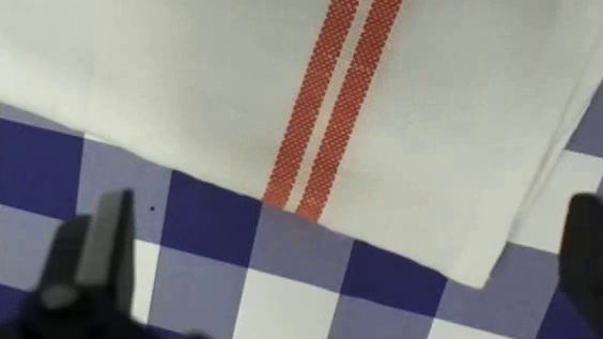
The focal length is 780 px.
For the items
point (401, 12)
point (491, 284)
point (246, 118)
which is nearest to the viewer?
point (401, 12)

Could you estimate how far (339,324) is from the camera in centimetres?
36.1

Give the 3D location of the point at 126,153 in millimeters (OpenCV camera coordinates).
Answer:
(-76, -7, 336)

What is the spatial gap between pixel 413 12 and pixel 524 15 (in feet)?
0.126

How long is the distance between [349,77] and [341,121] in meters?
0.018

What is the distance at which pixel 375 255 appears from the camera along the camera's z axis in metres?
0.344

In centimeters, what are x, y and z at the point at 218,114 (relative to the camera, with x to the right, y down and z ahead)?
(-3.4, -2.2, 31.7)

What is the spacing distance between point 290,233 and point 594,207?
19.3 cm

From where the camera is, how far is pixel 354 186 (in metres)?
0.325

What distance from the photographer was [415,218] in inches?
12.93

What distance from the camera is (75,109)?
0.322 meters

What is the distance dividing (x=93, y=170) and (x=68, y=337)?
0.245 metres

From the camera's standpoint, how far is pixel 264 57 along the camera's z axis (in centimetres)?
30.6

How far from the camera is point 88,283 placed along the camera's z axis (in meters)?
0.117

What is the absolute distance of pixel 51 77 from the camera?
1.041 feet

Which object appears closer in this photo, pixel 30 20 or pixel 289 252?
pixel 30 20

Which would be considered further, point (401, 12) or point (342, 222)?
point (342, 222)

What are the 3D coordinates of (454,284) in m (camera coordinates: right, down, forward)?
(0.063, 0.048, 0.346)

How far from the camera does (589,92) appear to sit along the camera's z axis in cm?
30.2

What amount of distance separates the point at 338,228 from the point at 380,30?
8.6 centimetres

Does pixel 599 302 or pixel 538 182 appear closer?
pixel 599 302

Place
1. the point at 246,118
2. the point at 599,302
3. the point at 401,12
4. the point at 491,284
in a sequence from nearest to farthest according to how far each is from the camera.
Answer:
the point at 599,302 → the point at 401,12 → the point at 246,118 → the point at 491,284

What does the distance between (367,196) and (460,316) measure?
7.0 cm
